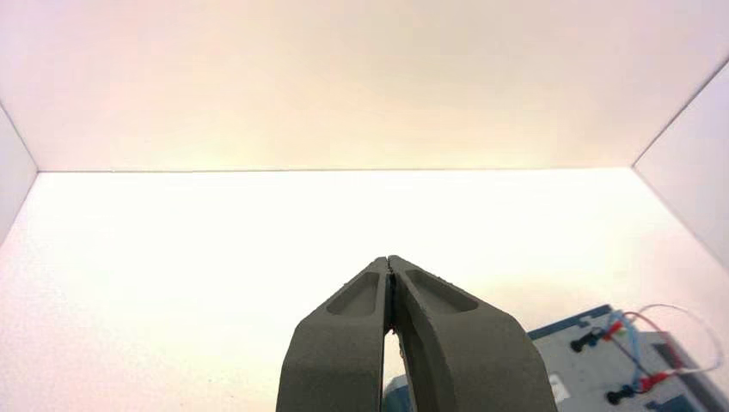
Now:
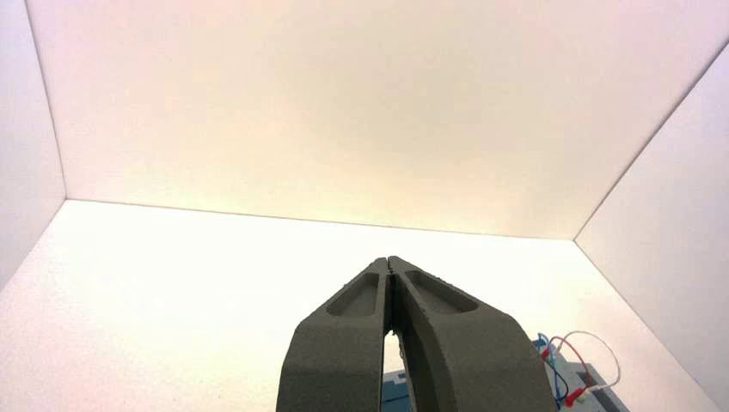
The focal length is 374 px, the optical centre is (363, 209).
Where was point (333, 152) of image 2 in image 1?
[340, 88]
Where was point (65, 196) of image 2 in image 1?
[37, 170]
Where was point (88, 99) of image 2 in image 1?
[22, 49]
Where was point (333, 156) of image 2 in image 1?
[341, 94]
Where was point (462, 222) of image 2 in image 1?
[500, 158]
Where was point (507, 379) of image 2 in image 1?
on the gripper
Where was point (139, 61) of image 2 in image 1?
out of view
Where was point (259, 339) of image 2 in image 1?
[272, 323]
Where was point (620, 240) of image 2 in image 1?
[696, 166]
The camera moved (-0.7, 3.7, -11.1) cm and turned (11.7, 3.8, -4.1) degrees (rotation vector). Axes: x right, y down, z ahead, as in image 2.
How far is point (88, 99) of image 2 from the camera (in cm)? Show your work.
In image 1: (22, 49)
Lens distortion: small
Corrected for the turn = (22, 49) rotated by (-11.7, -3.8, 4.1) degrees = (11, 102)
Disparity in x = 11 − 88 = -77 px
Pixels from centre = 11 − 363 = -352 px
Depth = (focal length × move right − pixels from centre × move ahead) / disparity = (374 × (-0.7) − (-352) × (-11.1)) / (-77) = (-261.8 − 3907.2) / (-77) = -4169 / (-77) = 54.1 cm
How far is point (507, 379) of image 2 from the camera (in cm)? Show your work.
In image 1: it moves with the camera, so can't triangulate
Depth by eye ≈ 6.9 cm
